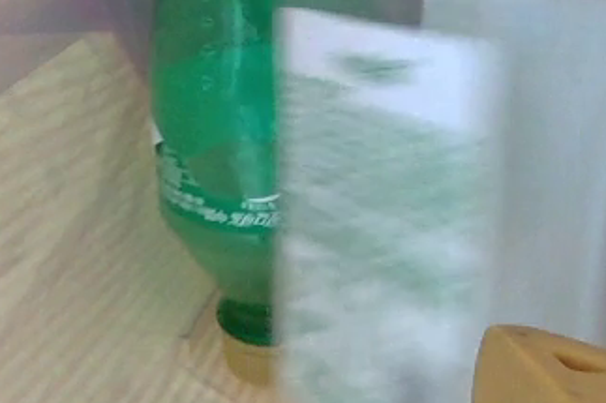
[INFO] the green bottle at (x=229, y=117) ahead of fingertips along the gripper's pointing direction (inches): 3.6
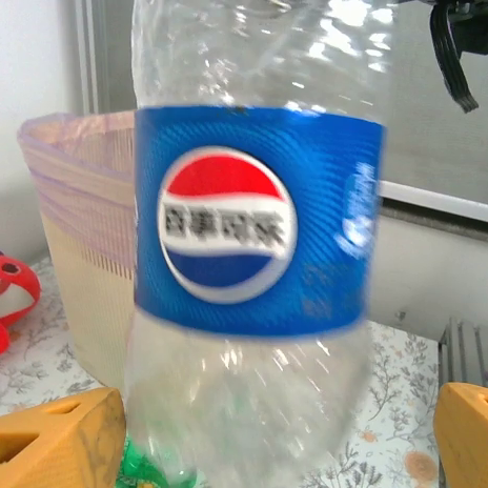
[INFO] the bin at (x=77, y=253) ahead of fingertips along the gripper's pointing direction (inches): 12.0
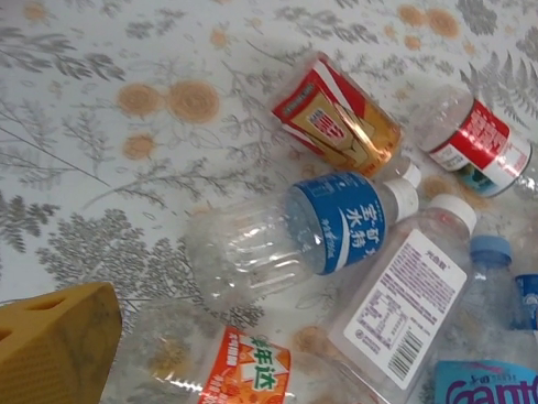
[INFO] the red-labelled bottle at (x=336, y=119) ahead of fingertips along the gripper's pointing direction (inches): 8.6
